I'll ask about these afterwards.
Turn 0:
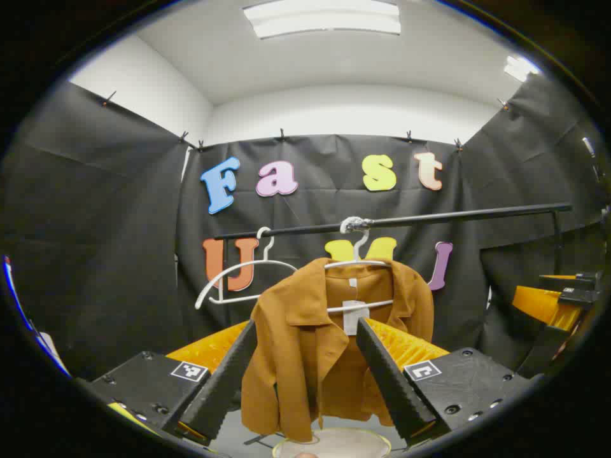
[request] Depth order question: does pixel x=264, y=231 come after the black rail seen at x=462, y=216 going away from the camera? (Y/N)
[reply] Y
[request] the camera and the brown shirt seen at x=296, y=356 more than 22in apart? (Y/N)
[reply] N
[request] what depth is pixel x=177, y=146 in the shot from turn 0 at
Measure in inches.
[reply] roughly 41.4in
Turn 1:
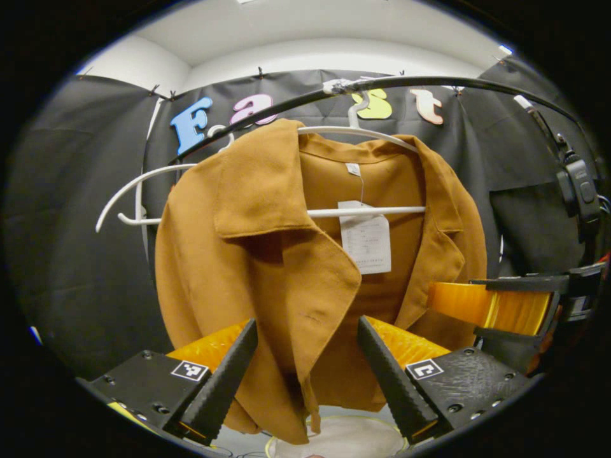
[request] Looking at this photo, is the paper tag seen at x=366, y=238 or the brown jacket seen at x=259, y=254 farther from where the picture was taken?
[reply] the paper tag
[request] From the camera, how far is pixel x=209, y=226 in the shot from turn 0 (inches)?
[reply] roughly 40.1in
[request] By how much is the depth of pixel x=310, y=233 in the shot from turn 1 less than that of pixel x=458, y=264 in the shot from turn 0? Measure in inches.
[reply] 25.2in
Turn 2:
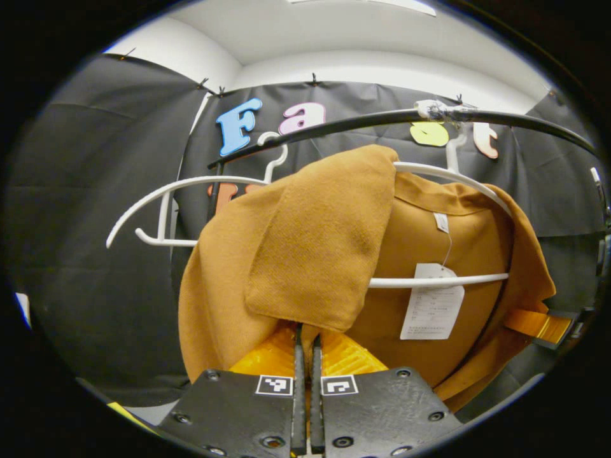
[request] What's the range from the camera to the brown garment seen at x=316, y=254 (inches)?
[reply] roughly 3.6in
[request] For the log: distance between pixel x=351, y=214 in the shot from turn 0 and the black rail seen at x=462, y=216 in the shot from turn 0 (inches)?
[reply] roughly 26.3in
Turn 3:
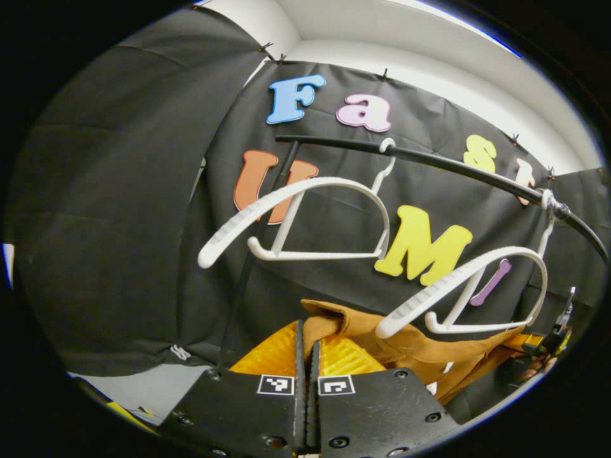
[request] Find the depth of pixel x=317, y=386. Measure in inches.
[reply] roughly 2.4in
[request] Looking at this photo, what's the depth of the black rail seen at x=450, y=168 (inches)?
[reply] roughly 7.2in
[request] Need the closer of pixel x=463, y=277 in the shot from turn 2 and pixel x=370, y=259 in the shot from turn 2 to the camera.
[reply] pixel x=370, y=259 in the shot from turn 2
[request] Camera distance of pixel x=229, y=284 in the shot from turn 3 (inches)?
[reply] roughly 29.8in
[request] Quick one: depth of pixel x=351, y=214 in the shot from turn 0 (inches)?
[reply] roughly 36.6in
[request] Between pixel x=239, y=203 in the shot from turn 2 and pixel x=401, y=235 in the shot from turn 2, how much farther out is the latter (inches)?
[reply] roughly 1.2in
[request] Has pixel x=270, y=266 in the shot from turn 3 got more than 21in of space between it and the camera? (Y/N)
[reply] Y
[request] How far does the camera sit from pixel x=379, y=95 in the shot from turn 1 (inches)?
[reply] roughly 27.0in
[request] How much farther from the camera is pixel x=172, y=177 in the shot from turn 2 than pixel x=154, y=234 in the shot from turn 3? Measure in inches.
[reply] 5.6in
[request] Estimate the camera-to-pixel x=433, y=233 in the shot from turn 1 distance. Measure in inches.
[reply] roughly 6.9in
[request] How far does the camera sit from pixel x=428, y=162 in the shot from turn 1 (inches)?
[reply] roughly 6.7in
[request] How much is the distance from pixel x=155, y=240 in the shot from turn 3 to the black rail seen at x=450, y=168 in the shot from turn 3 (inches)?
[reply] roughly 36.1in
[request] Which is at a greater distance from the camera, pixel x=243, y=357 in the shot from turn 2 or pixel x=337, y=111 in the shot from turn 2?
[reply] pixel x=337, y=111 in the shot from turn 2
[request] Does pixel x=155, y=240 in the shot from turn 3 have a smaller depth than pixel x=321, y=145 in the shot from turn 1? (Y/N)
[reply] N
